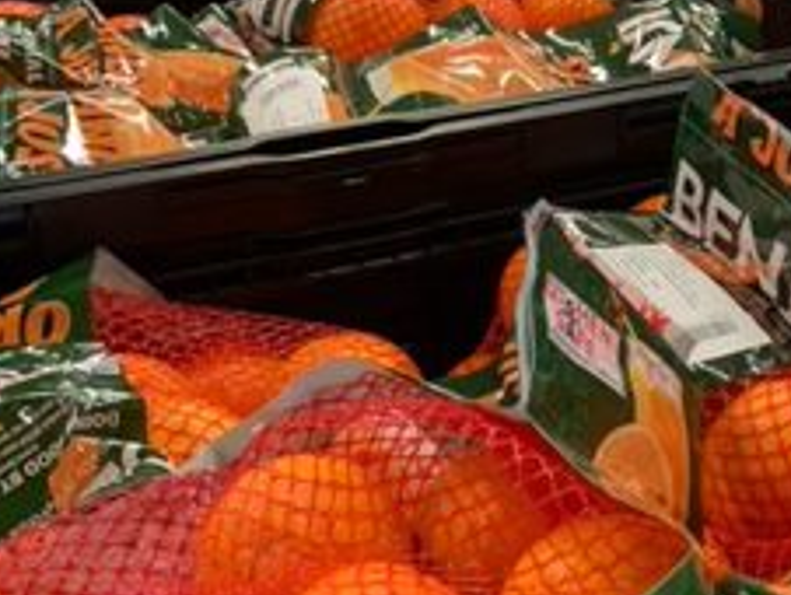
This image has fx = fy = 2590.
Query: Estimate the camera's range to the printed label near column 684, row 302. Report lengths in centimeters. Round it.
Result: 85 cm
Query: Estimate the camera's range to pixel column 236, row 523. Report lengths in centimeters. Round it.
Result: 80 cm
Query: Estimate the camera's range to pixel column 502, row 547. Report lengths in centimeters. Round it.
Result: 80 cm
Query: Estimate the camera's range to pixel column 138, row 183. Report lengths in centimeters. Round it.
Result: 93 cm
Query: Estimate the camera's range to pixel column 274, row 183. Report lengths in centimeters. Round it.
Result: 95 cm
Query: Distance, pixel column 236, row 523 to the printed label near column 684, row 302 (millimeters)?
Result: 162 mm
